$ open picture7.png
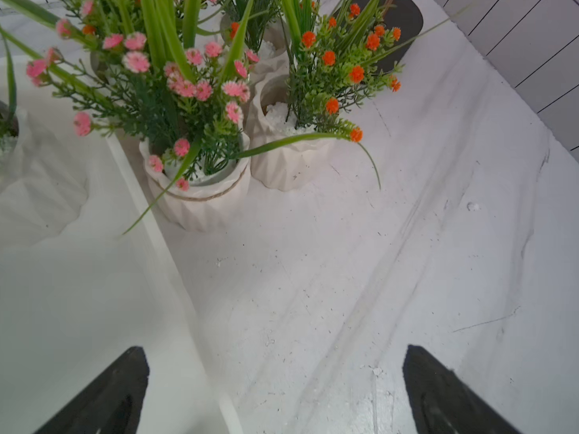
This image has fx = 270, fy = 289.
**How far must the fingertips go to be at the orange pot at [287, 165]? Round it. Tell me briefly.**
About 18 cm.

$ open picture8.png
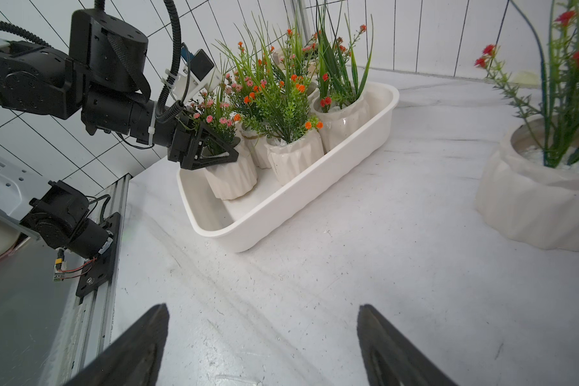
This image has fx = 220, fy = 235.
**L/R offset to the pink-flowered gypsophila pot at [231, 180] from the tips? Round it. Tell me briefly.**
From here, 5 cm left.

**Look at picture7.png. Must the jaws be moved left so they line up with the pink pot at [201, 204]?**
yes

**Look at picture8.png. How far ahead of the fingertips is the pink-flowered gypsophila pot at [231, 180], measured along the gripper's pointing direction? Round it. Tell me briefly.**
I'd say 28 cm.

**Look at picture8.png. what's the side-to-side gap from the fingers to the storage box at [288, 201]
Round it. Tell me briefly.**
It comes to 3 cm right.

